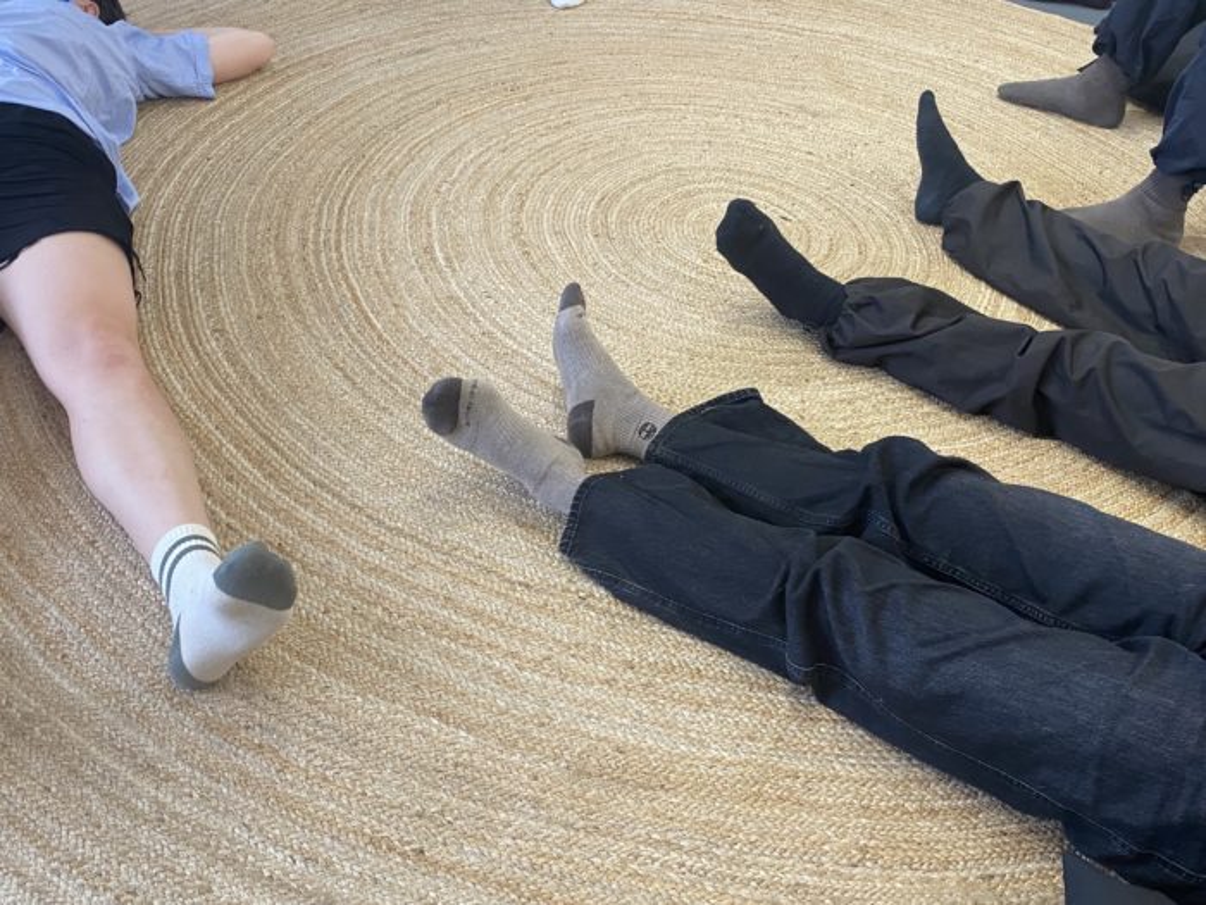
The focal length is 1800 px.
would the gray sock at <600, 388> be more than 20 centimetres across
no
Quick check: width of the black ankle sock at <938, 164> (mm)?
Probably around 78 millimetres.
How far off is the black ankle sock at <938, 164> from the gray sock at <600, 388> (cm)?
I'd say 90.9 centimetres.
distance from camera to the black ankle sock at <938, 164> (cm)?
313.3 centimetres or so.
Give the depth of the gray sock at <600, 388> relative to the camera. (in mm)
The camera is 2572 millimetres from the gray sock at <600, 388>.
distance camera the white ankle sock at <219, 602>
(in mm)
Its depth is about 2124 millimetres.
